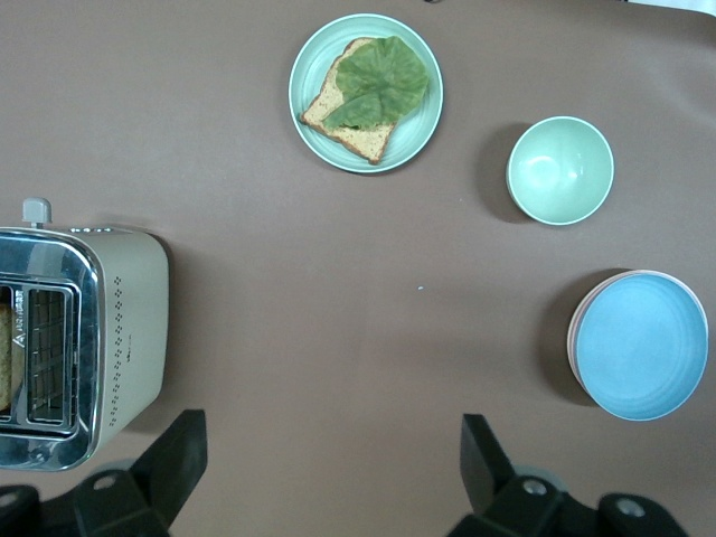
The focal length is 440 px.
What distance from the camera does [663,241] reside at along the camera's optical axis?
608mm

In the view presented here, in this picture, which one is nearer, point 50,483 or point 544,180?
point 544,180

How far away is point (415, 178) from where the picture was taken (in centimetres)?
59.3

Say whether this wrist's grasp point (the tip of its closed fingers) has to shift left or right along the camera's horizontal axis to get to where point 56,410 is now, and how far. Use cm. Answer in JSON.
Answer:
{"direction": "left", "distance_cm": 31.0}

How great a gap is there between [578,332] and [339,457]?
38.1cm

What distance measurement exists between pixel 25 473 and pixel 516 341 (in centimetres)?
73.8

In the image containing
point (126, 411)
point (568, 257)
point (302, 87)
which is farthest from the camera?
point (568, 257)

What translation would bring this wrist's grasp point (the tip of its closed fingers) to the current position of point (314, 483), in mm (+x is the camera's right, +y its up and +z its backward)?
(-58, -249, -473)

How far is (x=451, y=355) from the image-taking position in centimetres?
62.0

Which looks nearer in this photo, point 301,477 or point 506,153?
point 506,153

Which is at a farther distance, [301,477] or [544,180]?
[301,477]

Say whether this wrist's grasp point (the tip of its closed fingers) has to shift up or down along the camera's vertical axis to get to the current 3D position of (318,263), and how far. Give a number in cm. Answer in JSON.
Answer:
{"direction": "up", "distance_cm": 7.6}

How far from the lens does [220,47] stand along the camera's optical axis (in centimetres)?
57.1

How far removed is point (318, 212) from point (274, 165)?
3.40 inches

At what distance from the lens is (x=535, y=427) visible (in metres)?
0.634

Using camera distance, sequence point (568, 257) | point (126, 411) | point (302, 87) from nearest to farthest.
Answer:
point (126, 411) < point (302, 87) < point (568, 257)

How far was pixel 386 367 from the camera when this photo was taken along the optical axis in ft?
2.036

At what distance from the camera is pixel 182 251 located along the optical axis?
59.8 cm

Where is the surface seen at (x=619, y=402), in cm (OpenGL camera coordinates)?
(36.4, -18.2, -60.7)

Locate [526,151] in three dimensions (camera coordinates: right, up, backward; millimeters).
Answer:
(218, 161, -571)

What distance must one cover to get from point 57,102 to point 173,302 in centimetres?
30.7

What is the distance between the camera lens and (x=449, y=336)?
0.617 m

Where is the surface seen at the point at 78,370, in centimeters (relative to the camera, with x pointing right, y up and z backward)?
(-28.7, -9.9, -43.7)

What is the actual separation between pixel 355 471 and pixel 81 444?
35.8 cm

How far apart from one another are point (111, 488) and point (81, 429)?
0.430 metres

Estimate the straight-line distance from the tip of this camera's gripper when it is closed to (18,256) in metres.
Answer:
0.422

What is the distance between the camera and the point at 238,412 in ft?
2.048
